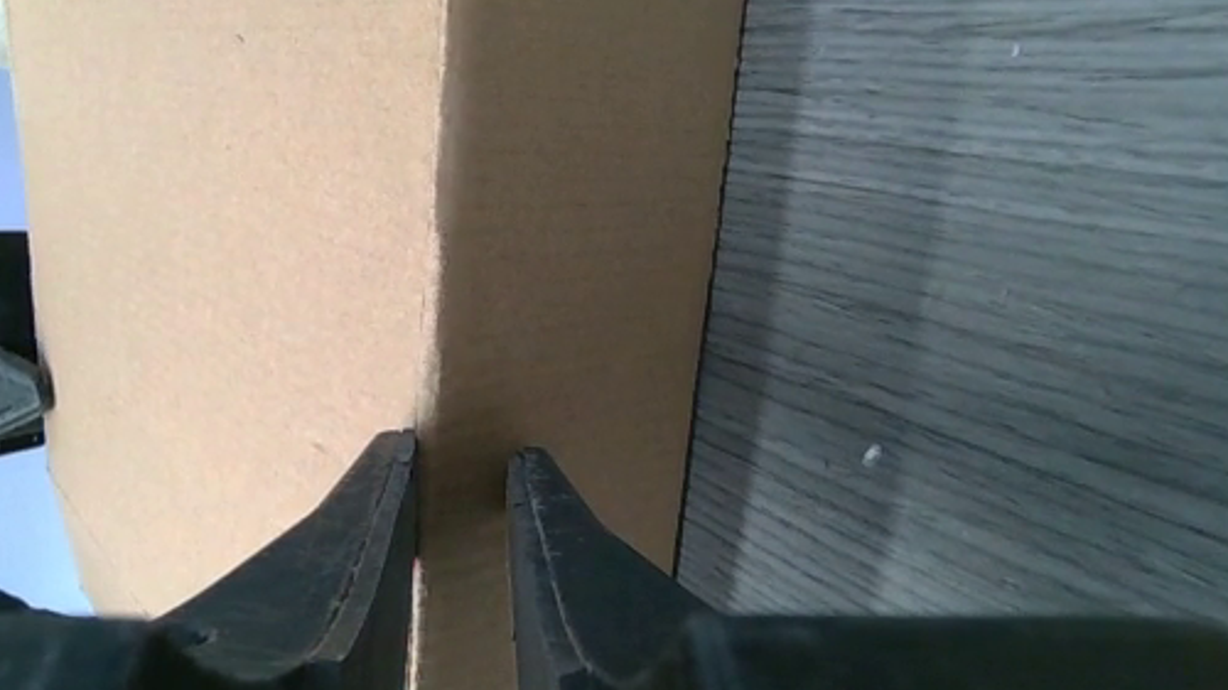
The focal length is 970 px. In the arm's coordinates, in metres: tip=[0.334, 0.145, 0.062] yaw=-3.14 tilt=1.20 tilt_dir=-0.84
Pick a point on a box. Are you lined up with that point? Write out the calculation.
Box: pixel (374, 138)
Spot straight below the gripper: (608, 438)
Offset right in the picture ≈ -0.006 m
Offset up in the picture ≈ 0.048 m
Picture right, in the arm's axes = (cos(yaw), sin(yaw)) = (cos(-3.14), sin(-3.14)) = (-1.000, -0.002)
Picture up, in the arm's axes = (-sin(yaw), cos(yaw)) = (0.002, -1.000)
Move = offset right * picture right + offset up * picture up = -0.006 * (-1.000, -0.002) + 0.048 * (0.002, -1.000) = (0.006, -0.048) m
Target = tip + move = (0.334, 0.145) + (0.006, -0.048) = (0.340, 0.097) m
Distance to move = sqrt(0.006^2 + (-0.048)^2) = 0.048 m
Lined up (within 0.02 m)? 0.048 >= 0.02, so no
